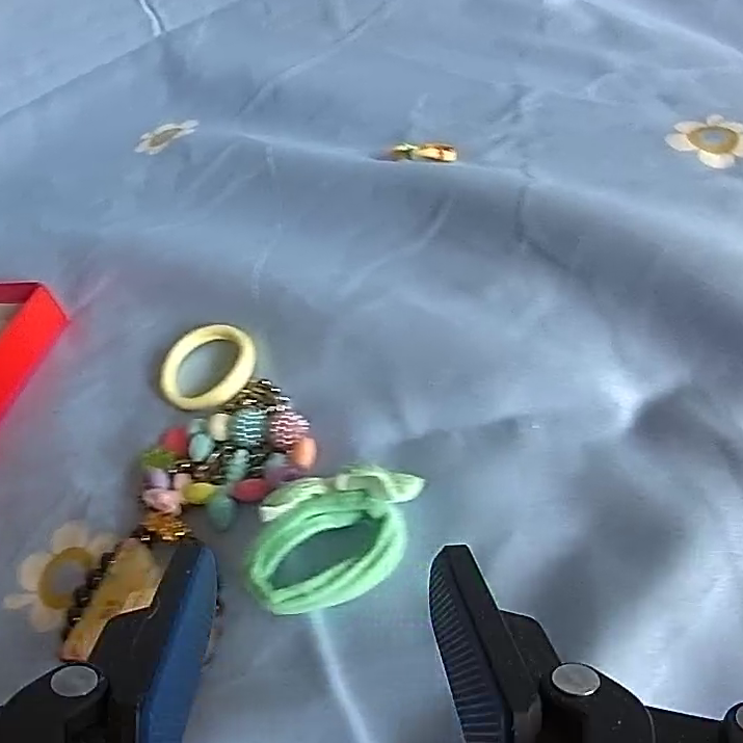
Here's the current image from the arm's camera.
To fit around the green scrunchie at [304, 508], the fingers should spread 44 mm.
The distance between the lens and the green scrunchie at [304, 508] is 176 mm.
